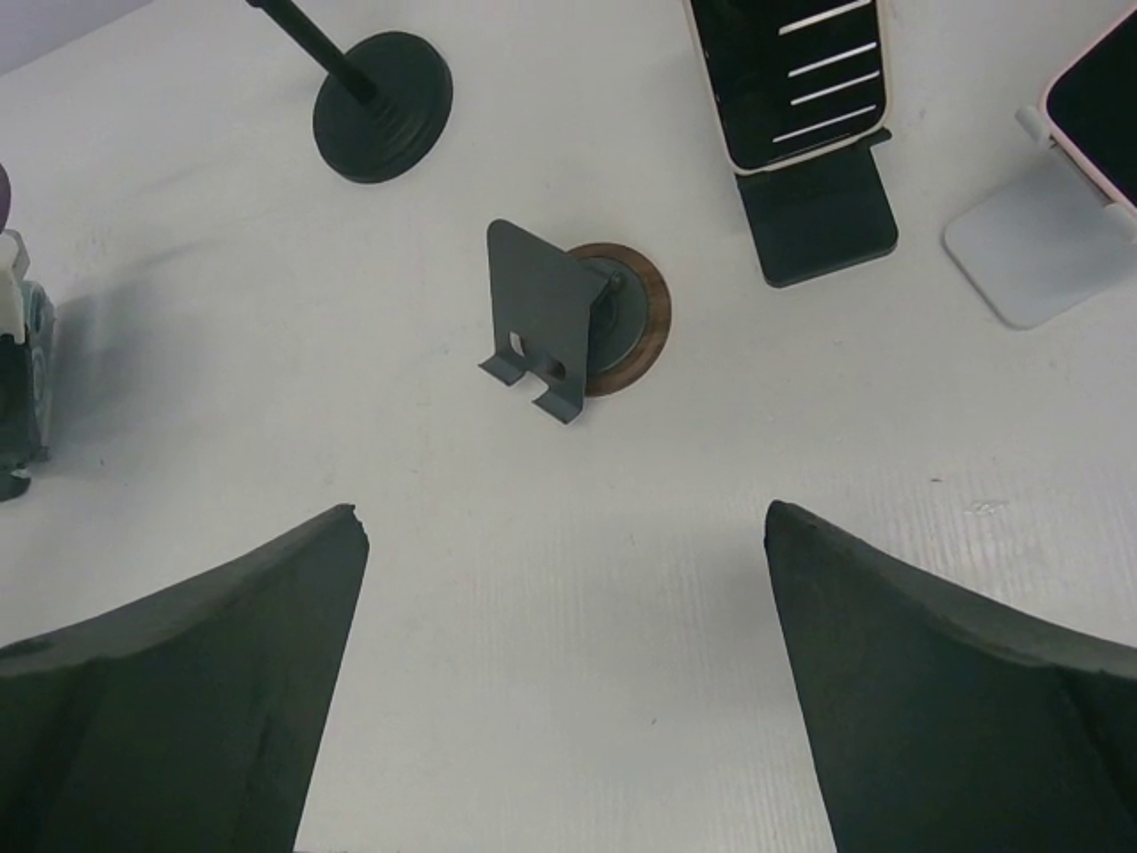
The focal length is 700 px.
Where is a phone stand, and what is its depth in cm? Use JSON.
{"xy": [581, 315], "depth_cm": 33.4}
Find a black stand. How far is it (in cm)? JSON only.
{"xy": [384, 96], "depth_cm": 48.2}
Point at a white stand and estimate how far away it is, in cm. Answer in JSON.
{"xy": [1049, 244], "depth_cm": 32.9}
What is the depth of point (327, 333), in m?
0.485
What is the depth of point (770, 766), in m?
0.337
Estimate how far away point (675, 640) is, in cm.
36.4
